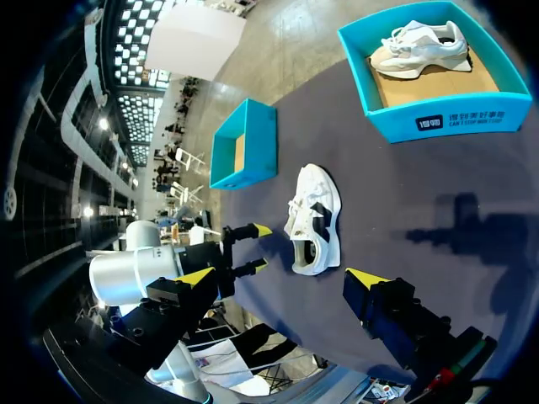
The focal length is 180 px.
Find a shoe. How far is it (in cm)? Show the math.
Pixel: (315, 205)
Edge pixels: (288, 219), (336, 220)
Span in the image = sqrt((336 - 288)^2 + (220 - 219)^2) = 48 px
True span: about 12.2 cm
Depth = focal length * true span / span in the image = 180 * 12.2 / 48 = 45.8 cm
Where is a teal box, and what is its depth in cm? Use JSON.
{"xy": [253, 119], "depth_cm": 58.5}
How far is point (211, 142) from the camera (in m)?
3.795
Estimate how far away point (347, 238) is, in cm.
42.1
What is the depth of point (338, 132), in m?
0.443
